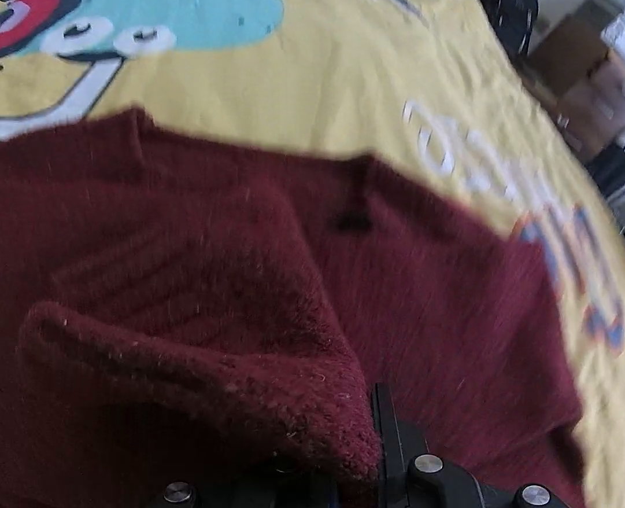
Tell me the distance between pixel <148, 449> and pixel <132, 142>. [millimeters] Just about 181 mm.
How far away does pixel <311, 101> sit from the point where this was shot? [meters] The camera is 0.304 m from pixel <311, 101>.
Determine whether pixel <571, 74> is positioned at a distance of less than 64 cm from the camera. nope
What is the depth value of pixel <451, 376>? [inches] 6.9 in or so.
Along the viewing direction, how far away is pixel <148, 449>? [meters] Maybe 0.114 m.
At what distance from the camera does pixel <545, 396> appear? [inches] 7.1 in.
